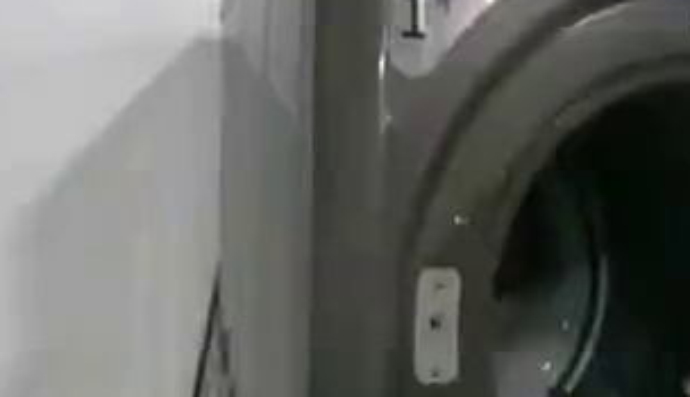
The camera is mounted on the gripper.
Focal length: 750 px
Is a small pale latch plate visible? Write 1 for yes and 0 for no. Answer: 1
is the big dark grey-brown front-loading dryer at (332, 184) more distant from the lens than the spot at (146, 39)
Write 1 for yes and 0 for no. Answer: 0
